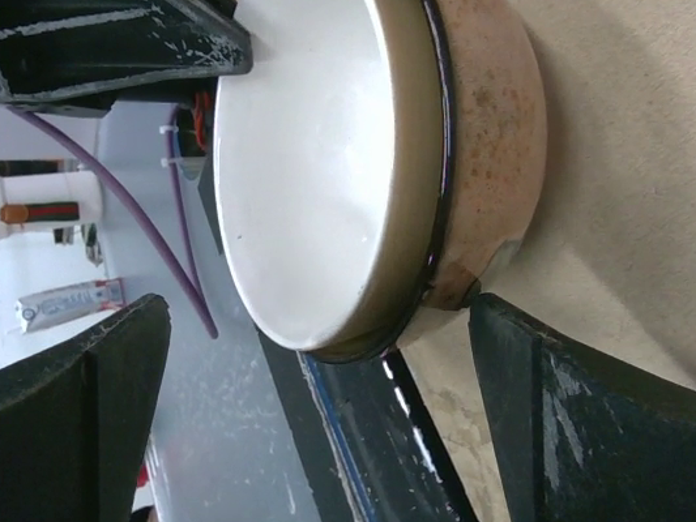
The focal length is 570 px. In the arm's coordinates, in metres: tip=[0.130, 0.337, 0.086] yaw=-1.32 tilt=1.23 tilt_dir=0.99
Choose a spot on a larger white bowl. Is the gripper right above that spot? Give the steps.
Larger white bowl: at (328, 119)
Spot straight below the gripper: (522, 278)
Gap right in the image ~ -0.051 m
Gap up in the image ~ 0.053 m
Image right, in the arm's axes = (cos(yaw), sin(yaw)) = (cos(-1.32), sin(-1.32)) = (0.248, -0.969)
Image up, in the arm's axes = (-sin(yaw), cos(yaw)) = (0.969, 0.248)
Move = gap right * image right + gap up * image up = -0.051 * (0.248, -0.969) + 0.053 * (0.969, 0.248) = (0.039, 0.063) m
New position = tip + move = (0.130, 0.337) + (0.039, 0.063) = (0.169, 0.400) m
Distance to move = sqrt(0.039**2 + 0.063**2) = 0.074 m
Lined up (within 0.02 m)? 0.074 >= 0.02, so no
